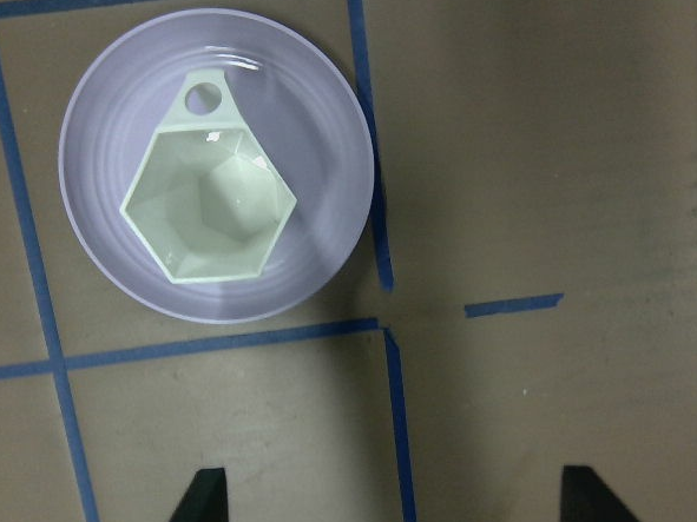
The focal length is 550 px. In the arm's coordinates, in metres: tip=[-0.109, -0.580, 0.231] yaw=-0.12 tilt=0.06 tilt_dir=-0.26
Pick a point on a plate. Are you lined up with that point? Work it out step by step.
Plate: pixel (297, 104)
Where the gripper would land: (353, 316)
Offset right in the image ≈ -0.036 m
Offset up in the image ≈ 0.148 m
Image right, in the arm's axes = (cos(yaw), sin(yaw)) = (cos(-0.12), sin(-0.12)) = (0.993, -0.120)
Image up, in the arm's axes = (-sin(yaw), cos(yaw)) = (0.120, 0.993)
Move = offset right × image right + offset up × image up = -0.036 × (0.993, -0.120) + 0.148 × (0.120, 0.993) = (-0.018, 0.151) m
Goal = tip + move = (-0.109, -0.580) + (-0.018, 0.151) = (-0.127, -0.429) m
Length of the move = √((-0.018)² + 0.151²) = 0.152 m
Lined up (within 0.02 m)? 0.152 ≥ 0.02, so no
